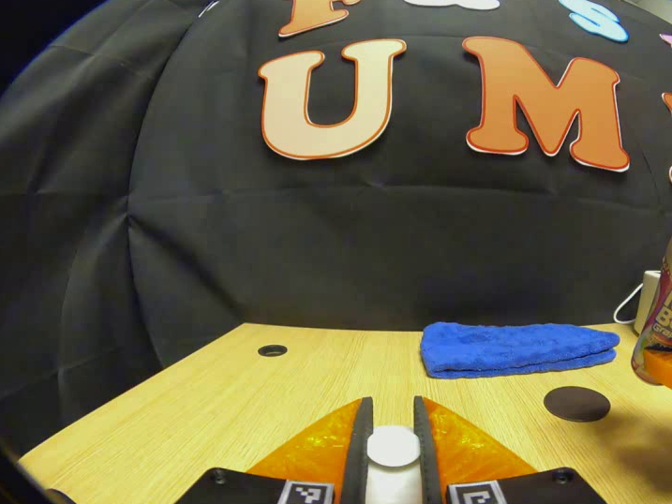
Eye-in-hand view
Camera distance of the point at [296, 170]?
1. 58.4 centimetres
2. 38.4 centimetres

1. 58.4 centimetres

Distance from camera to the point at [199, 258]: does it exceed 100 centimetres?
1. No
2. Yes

1. No

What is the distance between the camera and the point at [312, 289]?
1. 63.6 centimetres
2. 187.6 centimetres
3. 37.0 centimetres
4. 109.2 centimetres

1. 63.6 centimetres

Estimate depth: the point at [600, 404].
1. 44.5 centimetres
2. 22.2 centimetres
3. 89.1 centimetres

2. 22.2 centimetres

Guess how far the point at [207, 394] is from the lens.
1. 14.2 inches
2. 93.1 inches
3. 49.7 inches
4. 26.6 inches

1. 14.2 inches

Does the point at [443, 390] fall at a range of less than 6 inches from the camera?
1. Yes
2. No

2. No

